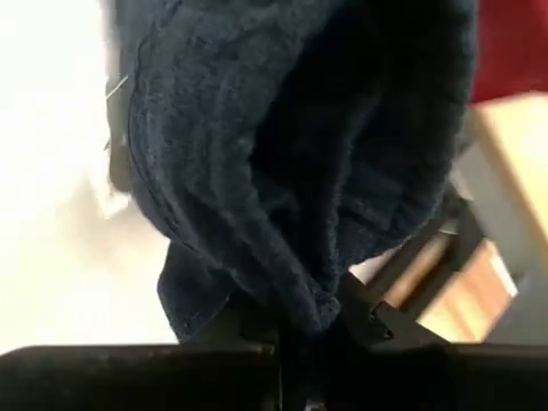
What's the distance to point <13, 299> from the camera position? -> Close to 257 millimeters.
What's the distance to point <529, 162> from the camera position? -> Close to 476 millimeters.
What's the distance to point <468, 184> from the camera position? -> Close to 453 millimeters.
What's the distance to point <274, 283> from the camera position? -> Close to 79 millimeters.
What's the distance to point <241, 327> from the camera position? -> Close to 64 millimeters.
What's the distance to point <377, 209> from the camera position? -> Close to 101 millimeters.
